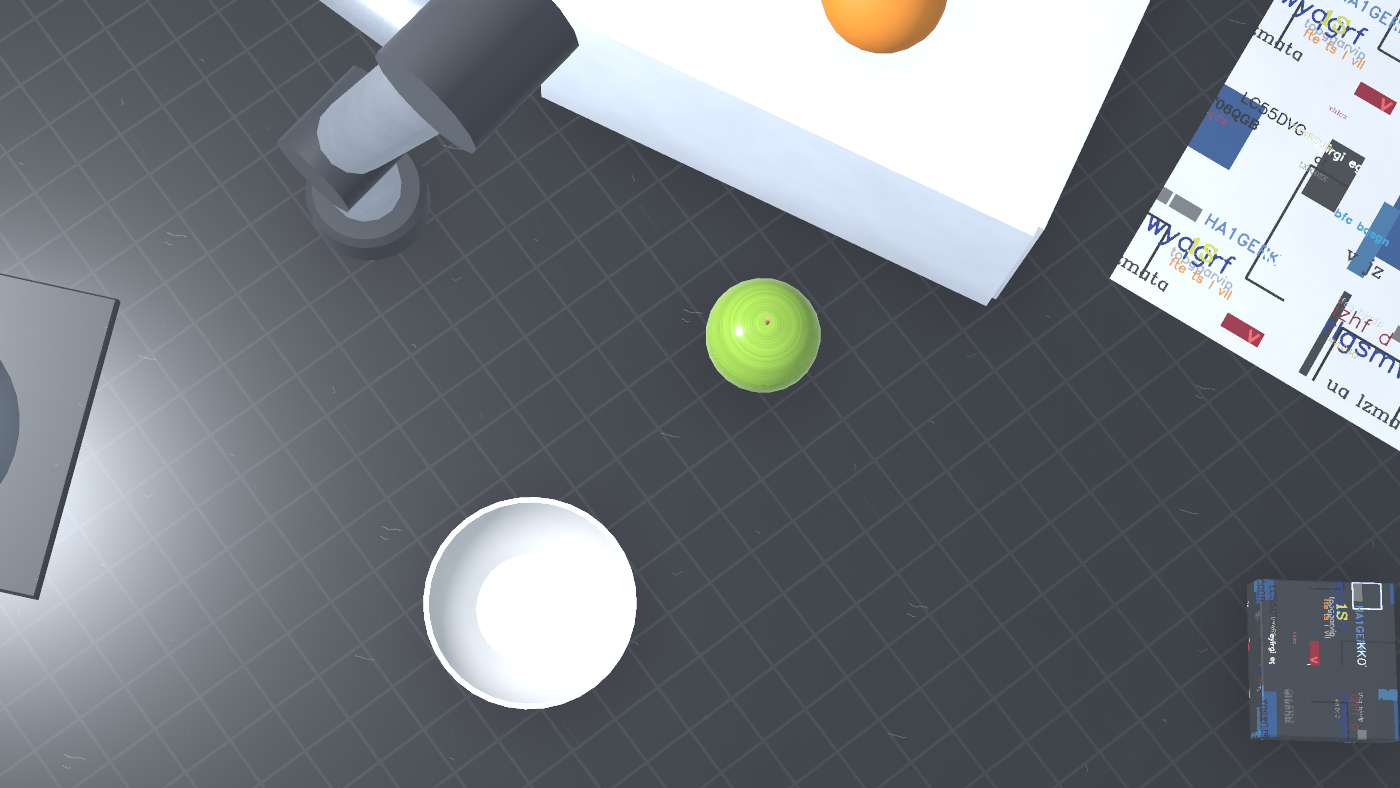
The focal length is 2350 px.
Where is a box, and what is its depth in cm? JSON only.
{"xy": [1322, 661], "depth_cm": 131.9}
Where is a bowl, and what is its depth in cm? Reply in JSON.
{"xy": [529, 603], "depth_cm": 132.8}
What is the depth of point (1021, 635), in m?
1.342
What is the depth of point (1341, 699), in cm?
131.5
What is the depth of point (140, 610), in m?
1.321
